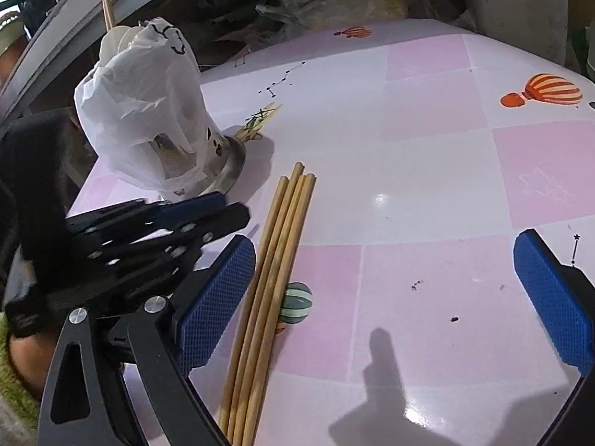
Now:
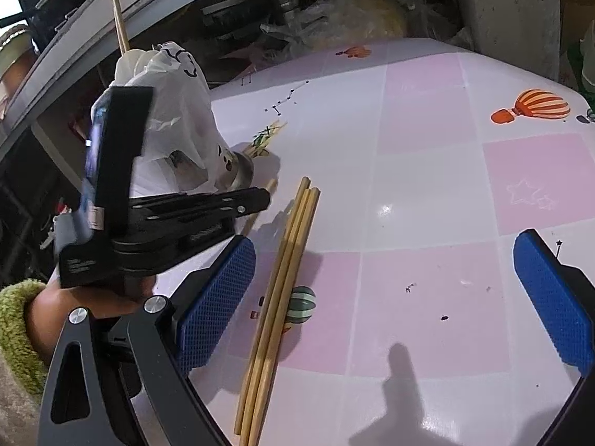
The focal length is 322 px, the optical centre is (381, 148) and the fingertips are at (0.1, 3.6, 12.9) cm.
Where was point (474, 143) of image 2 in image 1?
[483, 129]
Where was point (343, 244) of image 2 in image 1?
[342, 237]
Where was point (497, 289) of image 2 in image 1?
[512, 287]
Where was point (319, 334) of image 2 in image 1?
[316, 335]
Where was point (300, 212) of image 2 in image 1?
[294, 200]
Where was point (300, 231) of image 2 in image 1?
[295, 221]
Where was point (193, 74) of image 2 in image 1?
[181, 51]
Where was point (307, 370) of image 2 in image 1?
[305, 375]
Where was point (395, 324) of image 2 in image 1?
[399, 325]
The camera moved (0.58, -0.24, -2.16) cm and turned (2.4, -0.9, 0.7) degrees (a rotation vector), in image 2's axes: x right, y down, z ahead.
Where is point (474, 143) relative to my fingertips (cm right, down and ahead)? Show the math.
In image 1: (483, 129)
Lens distortion: too large to triangulate
Depth by eye ≈ 28.7 cm
Right of the camera ≈ 8.5 cm
Down from the camera ≈ -0.4 cm
From the fingertips = (right, down, depth) - fingertips = (8.5, -0.4, 28.7) - (0.1, 3.6, 12.9) = (8.4, -4.0, 15.8) cm
Between the fingers? no
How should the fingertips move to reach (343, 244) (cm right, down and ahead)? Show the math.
In image 1: (342, 237)
Lens distortion: small
With the camera's turn undone = (342, 237) rotated by (-2.4, 0.9, -0.7) degrees = (348, 252)
Shift in y = 252 - 244 = 8 px, too small to triangulate
Depth by eye ≈ 24.3 cm
Right of the camera ≈ -3.0 cm
Down from the camera ≈ 7.6 cm
From the fingertips = (right, down, depth) - fingertips = (-3.0, 7.6, 24.3) - (0.1, 3.6, 12.9) = (-3.1, 4.0, 11.4) cm
Between the fingers? no
